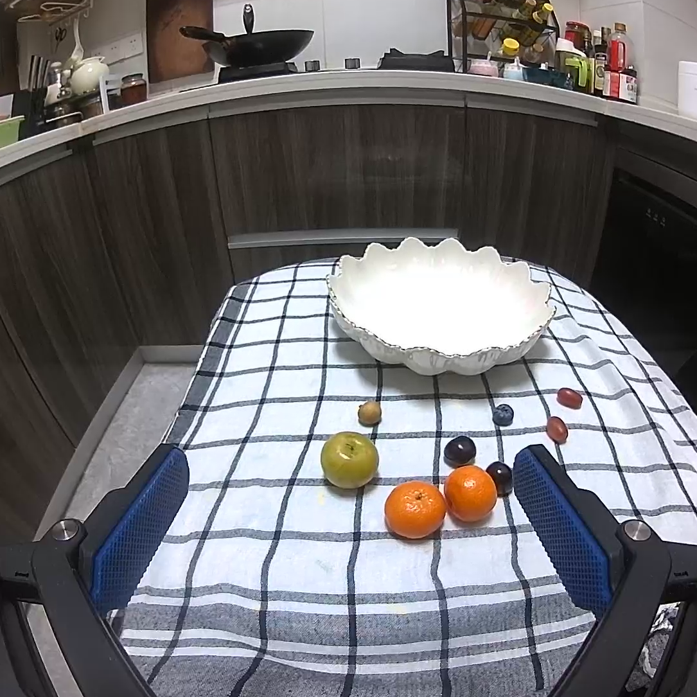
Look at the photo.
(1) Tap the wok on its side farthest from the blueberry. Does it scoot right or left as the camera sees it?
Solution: Right
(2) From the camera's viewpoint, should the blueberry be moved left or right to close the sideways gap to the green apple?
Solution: Left
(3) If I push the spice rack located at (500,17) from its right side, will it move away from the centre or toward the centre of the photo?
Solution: Toward the centre
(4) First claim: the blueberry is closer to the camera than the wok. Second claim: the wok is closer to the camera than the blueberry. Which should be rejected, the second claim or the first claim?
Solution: The second claim
